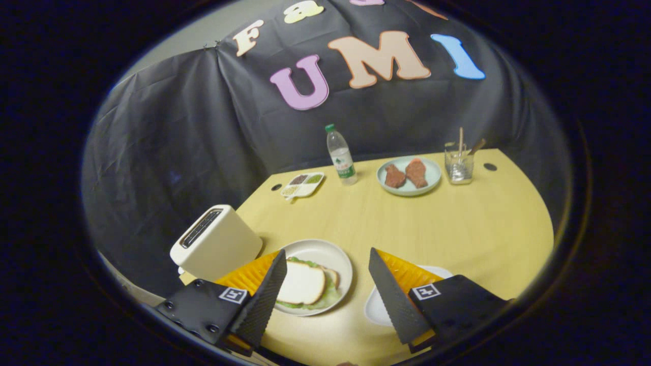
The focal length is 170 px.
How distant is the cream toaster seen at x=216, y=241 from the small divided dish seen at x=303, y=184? 41.1 cm
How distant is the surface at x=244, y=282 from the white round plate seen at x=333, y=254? 27.1 cm
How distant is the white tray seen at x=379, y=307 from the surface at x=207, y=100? 123.4 cm
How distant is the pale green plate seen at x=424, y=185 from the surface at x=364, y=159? 41.2 cm
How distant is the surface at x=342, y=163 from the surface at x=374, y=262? 43.0 cm
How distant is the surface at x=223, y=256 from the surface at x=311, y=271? 20.0 cm
